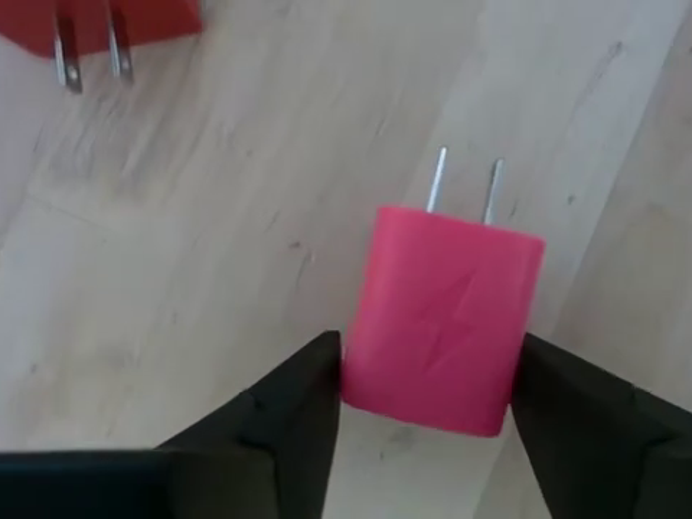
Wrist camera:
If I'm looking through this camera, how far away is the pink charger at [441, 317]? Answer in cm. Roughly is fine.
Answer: 9 centimetres
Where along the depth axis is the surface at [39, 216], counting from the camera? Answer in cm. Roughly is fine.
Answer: 13 centimetres
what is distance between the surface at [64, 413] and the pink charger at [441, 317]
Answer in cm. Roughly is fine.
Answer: 10 centimetres
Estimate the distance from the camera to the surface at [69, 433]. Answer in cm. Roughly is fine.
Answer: 12 centimetres
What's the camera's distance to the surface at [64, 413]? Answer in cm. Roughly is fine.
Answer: 12 centimetres
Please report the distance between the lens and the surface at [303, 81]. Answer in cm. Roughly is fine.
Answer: 12 centimetres
